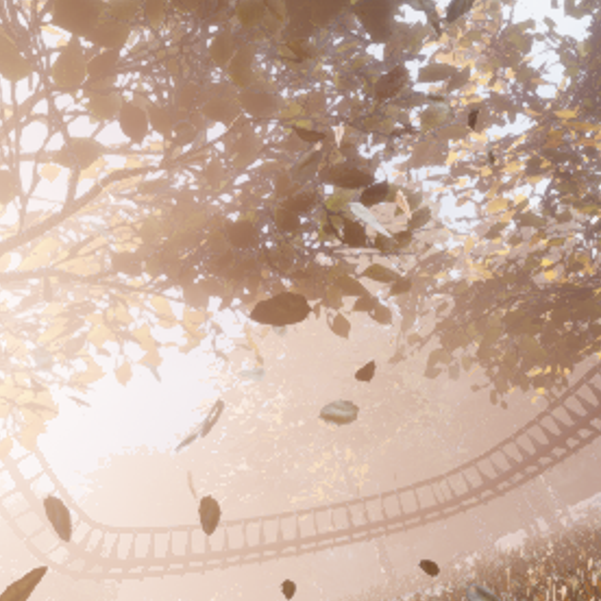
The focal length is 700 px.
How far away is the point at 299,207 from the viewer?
26.1 ft

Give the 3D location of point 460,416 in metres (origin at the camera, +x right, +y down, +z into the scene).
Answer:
(18.11, 13.46, 77.27)

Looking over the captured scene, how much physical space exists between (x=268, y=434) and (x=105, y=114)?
42.7 meters

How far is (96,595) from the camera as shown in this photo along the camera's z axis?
3675cm

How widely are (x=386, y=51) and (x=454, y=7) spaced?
16.4ft

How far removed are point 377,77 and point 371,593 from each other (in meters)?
45.5

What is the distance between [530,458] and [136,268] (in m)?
26.3

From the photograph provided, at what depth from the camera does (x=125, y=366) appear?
10938 mm

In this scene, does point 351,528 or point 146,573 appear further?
point 351,528

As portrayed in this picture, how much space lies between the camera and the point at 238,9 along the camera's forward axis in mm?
5810

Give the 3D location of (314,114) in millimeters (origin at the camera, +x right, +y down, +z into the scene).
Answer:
(216, -2603, 10339)

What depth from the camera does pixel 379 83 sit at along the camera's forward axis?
23.6 feet

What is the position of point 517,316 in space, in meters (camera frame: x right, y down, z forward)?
(6.12, 0.56, 19.56)

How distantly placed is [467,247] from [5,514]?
63.3 ft

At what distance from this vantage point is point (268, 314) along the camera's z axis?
3655mm

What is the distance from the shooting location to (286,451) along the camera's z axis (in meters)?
51.7

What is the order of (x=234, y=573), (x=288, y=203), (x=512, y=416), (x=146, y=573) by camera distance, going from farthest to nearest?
(x=234, y=573) → (x=512, y=416) → (x=146, y=573) → (x=288, y=203)

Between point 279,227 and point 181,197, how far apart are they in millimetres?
1128

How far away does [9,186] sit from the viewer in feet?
20.6

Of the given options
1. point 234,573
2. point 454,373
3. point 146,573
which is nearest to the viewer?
point 454,373

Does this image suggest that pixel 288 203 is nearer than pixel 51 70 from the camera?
No

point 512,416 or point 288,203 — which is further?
point 512,416

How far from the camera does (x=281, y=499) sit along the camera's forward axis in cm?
5558
